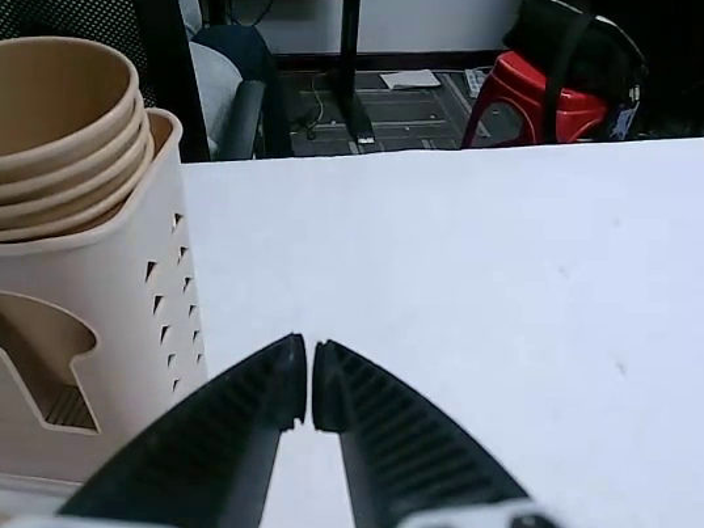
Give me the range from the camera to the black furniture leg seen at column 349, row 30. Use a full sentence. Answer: The photo places the black furniture leg seen at column 349, row 30 at a depth of 168.2 cm.
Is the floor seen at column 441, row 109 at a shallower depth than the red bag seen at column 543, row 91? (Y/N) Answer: N
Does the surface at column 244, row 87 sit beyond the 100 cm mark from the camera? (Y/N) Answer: N
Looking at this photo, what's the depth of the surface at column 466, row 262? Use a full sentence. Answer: The camera depth at the surface at column 466, row 262 is 38.7 cm.
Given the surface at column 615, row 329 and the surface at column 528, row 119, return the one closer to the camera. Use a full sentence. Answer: The surface at column 615, row 329 and the surface at column 528, row 119 differ in depth, and the closer of them is the surface at column 615, row 329.
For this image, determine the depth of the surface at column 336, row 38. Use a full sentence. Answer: The surface at column 336, row 38 lies at roughly 185.5 cm from the camera.
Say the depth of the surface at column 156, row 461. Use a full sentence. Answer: The surface at column 156, row 461 is at a depth of 9.3 cm.
